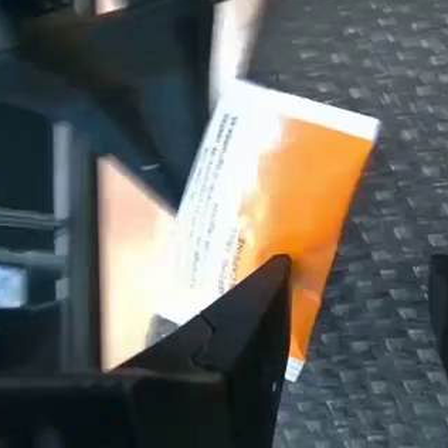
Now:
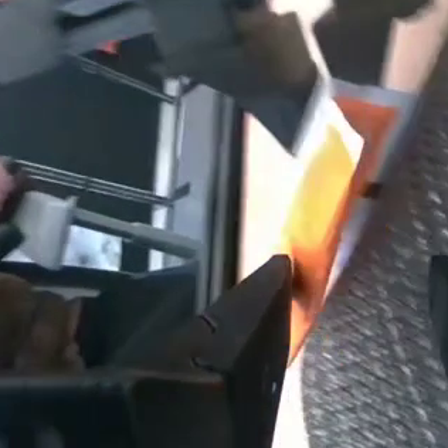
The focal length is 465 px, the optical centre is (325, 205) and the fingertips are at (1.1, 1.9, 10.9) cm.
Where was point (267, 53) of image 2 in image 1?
[66, 55]
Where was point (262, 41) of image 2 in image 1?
[63, 43]
